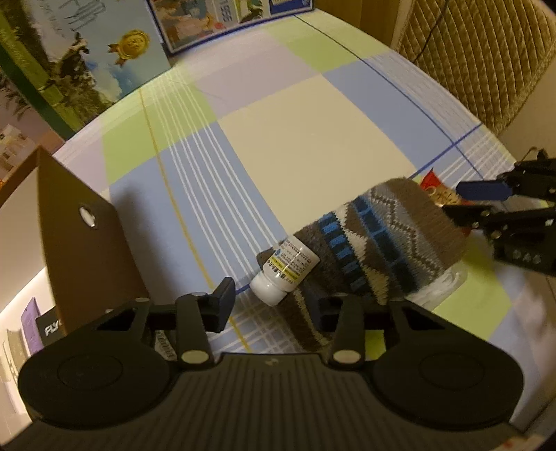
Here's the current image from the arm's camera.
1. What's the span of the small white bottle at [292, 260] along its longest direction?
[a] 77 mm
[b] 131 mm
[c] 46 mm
c
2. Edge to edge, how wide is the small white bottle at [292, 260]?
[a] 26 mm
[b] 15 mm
a
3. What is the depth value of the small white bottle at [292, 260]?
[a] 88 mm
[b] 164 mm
b
